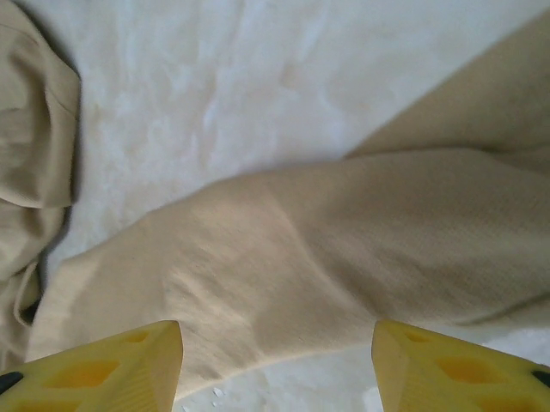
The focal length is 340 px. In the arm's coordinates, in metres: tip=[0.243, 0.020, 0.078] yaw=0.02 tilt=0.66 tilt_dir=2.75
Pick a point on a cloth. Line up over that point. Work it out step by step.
Cloth: at (423, 229)
Going straight down, the gripper lands at: (339, 287)
Offset right in the image ≈ 0.028 m
Offset up in the image ≈ 0.026 m
Image right, in the arm's axes = (cos(yaw), sin(yaw)) = (cos(0.02), sin(0.02)) = (1.000, 0.020)
Image up, in the arm's axes = (-sin(yaw), cos(yaw)) = (-0.020, 1.000)
Move = offset right · image right + offset up · image up = 0.028 · (1.000, 0.020) + 0.026 · (-0.020, 1.000) = (0.027, 0.027) m
Target = tip + move = (0.243, 0.020) + (0.027, 0.027) = (0.270, 0.047) m
Distance to move = √(0.027² + 0.027²) = 0.038 m
Lined up before the move (within 0.02 m)? 0.038 ≥ 0.02, so no
